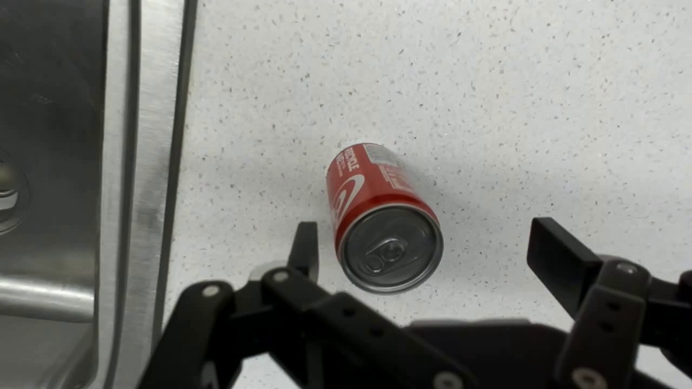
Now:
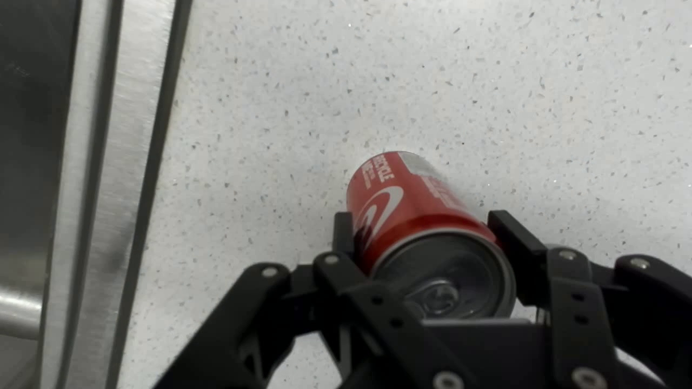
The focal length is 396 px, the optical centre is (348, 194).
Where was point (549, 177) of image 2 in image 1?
[486, 158]
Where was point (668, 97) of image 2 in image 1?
[574, 88]
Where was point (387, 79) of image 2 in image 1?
[350, 93]
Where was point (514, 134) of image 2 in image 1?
[455, 127]
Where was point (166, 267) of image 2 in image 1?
[191, 253]
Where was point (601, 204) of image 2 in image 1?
[531, 175]
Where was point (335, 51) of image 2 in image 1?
[307, 76]
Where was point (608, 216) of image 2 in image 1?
[537, 185]
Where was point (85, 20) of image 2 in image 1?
[114, 72]
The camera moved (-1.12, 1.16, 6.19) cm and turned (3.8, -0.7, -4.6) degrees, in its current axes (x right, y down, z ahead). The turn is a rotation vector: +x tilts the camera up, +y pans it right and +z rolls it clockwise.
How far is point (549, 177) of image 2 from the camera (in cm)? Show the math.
Same point in image 1: (486, 158)
Lens distortion: small
Corrected for the turn = (486, 158) rotated by (-3.8, 0.7, 4.6) degrees = (492, 196)
Parallax in x = 492 − 549 = -57 px
Pixels from centre = 492 − 348 = 144 px
Depth = (focal length × move right − pixels from centre × move ahead) ÷ parallax = (396 × (-1.12) − 144 × 6.19) ÷ (-57) = (-443.52 − 891.36) ÷ (-57) = -1334.88 ÷ (-57) = 23.4 cm
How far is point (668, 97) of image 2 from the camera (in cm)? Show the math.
Same point in image 1: (574, 88)
Lens distortion: small
Corrected for the turn = (574, 88) rotated by (-3.8, 0.7, 4.6) degrees = (584, 133)
Parallax in x = 584 − 668 = -84 px
Pixels from centre = 584 − 348 = 236 px
Depth = (focal length × move right − pixels from centre × move ahead) ÷ parallax = (396 × (-1.12) − 236 × 6.19) ÷ (-84) = (-443.52 − 1460.84) ÷ (-84) = -1904.36 ÷ (-84) = 22.7 cm
